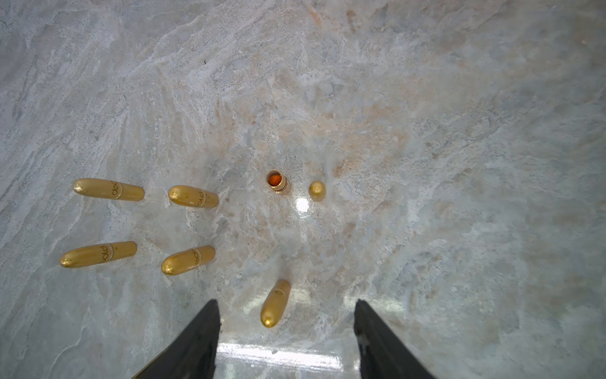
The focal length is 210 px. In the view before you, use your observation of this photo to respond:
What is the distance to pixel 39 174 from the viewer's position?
29.9 centimetres

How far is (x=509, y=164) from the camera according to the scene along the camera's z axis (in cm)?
22.3

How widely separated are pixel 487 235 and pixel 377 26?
0.832 ft

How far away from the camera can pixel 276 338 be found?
232 mm

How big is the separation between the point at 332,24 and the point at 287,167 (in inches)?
7.12

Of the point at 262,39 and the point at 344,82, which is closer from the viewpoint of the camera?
the point at 344,82

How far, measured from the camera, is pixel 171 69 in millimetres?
292

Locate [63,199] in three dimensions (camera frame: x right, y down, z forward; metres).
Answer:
(-0.308, 0.012, 0.289)

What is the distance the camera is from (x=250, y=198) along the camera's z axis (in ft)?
0.840

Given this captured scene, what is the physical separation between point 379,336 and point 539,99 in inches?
12.38

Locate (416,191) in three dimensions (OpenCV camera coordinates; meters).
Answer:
(0.139, 0.001, 0.232)

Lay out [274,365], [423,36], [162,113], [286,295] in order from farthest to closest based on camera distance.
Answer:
[162,113], [423,36], [274,365], [286,295]

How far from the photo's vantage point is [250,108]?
0.270 meters

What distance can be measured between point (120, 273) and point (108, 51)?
0.294 metres

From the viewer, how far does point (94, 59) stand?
0.310 metres

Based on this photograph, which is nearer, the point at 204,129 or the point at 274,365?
the point at 274,365

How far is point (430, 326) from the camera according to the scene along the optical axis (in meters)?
0.215

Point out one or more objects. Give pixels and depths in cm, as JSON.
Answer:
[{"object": "group", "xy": [193, 196], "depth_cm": 20.7}, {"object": "uncapped gold lipstick", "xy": [277, 181], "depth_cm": 19.5}]
